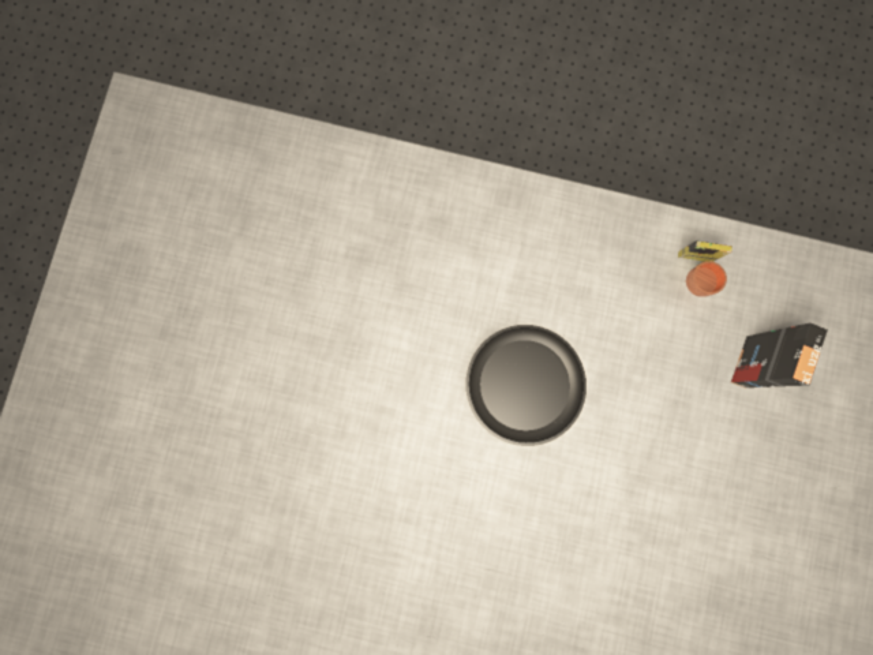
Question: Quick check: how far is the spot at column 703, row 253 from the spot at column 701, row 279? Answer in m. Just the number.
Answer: 0.038

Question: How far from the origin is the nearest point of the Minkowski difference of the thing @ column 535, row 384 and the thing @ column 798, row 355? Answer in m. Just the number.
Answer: 0.173

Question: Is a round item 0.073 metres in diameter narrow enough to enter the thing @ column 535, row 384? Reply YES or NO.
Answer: YES

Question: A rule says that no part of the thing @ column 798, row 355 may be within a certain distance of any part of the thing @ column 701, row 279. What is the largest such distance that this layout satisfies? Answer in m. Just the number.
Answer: 0.063

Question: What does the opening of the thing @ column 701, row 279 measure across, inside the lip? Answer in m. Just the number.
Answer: 0.035

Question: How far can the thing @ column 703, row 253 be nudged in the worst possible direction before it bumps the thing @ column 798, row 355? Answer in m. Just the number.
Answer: 0.097

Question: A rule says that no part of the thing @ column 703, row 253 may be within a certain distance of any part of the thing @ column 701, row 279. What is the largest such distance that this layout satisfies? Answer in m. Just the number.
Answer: 0.005

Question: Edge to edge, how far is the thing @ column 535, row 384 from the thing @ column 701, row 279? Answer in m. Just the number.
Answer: 0.159

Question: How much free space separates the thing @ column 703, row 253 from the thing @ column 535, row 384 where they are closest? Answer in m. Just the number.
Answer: 0.173

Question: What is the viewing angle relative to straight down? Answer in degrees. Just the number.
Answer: 7

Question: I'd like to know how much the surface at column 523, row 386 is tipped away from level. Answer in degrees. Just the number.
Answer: 0

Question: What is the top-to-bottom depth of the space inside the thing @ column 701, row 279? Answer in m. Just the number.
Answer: 0.018

